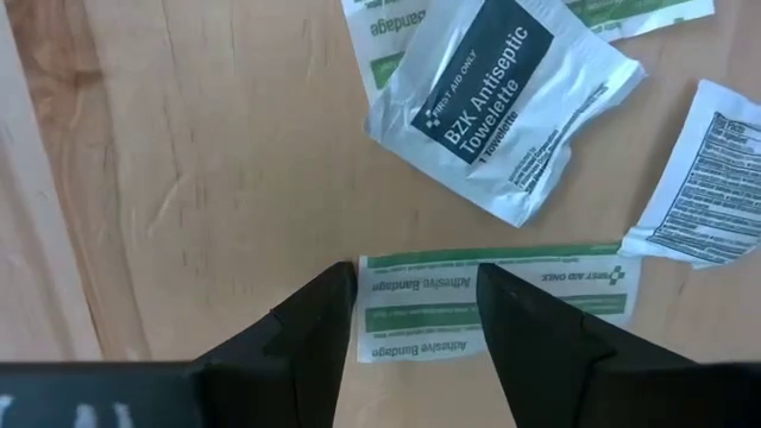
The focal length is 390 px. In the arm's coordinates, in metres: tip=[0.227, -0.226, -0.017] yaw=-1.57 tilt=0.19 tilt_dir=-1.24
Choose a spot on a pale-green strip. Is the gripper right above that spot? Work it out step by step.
Pale-green strip: at (566, 253)
Where the gripper would land: (418, 284)
Gap right in the picture ~ 0.034 m
Gap up in the picture ~ 0.013 m
Picture right, in the arm's axes = (cos(yaw), sin(yaw)) = (cos(-1.57), sin(-1.57)) = (0.001, -1.000)
Picture up, in the arm's axes = (-sin(yaw), cos(yaw)) = (1.000, 0.001)
Move = gap right * picture right + gap up * picture up = 0.034 * (0.001, -1.000) + 0.013 * (1.000, 0.001) = (0.013, -0.034) m
Goal = tip + move = (0.227, -0.226) + (0.013, -0.034) = (0.240, -0.260) m
Distance to move = sqrt(0.013**2 + (-0.034)**2) = 0.036 m
Lined up (within 0.02 m)? 0.036 >= 0.02, so no
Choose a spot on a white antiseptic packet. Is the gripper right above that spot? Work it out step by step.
White antiseptic packet: at (698, 226)
Where the gripper would land: (418, 284)
Gap right in the picture ~ 0.067 m
Gap up in the picture ~ 0.020 m
Picture right, in the arm's axes = (cos(yaw), sin(yaw)) = (cos(-1.57), sin(-1.57)) = (0.001, -1.000)
Picture up, in the arm's axes = (-sin(yaw), cos(yaw)) = (1.000, 0.001)
Move = gap right * picture right + gap up * picture up = 0.067 * (0.001, -1.000) + 0.020 * (1.000, 0.001) = (0.020, -0.067) m
Goal = tip + move = (0.227, -0.226) + (0.020, -0.067) = (0.247, -0.293) m
Distance to move = sqrt(0.020**2 + (-0.067)**2) = 0.070 m
Lined up (within 0.02 m)? 0.070 >= 0.02, so no
